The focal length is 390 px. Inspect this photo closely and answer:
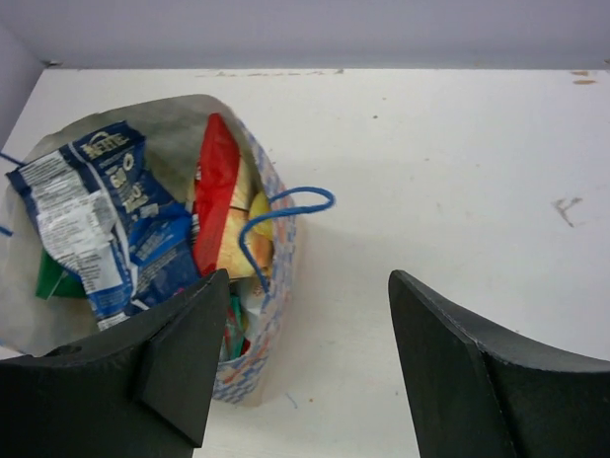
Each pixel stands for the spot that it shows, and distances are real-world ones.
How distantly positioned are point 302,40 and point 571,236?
553 millimetres

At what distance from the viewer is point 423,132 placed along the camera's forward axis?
0.634m

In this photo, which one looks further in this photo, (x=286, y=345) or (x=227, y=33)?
(x=227, y=33)

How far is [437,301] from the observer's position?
0.106m

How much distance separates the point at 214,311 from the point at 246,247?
0.698 feet

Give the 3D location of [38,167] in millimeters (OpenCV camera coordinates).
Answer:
(-253, -58, 369)

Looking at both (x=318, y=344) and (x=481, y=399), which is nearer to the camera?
(x=481, y=399)

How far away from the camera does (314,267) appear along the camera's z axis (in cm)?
57.0

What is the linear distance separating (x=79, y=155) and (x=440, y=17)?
582 millimetres

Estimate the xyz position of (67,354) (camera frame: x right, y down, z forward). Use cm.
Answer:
(-4.3, 2.3, 7.1)

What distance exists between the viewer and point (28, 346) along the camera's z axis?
1.188 feet

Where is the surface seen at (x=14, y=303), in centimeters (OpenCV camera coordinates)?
(-27.0, 6.9, 36.0)

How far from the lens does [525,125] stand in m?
0.610

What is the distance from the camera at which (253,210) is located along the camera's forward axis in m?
0.355

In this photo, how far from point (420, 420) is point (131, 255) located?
32.4cm

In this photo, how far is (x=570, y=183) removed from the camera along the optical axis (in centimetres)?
56.1

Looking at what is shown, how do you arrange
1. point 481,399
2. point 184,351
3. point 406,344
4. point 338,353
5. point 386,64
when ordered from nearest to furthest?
point 481,399
point 184,351
point 406,344
point 338,353
point 386,64

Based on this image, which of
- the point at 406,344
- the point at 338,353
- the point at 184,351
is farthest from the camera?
the point at 338,353

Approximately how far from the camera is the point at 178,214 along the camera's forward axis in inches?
14.53

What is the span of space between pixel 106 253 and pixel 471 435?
36.1 centimetres

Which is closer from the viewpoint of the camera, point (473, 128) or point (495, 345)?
point (495, 345)

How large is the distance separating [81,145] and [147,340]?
0.353m

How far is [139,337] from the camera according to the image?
0.083m
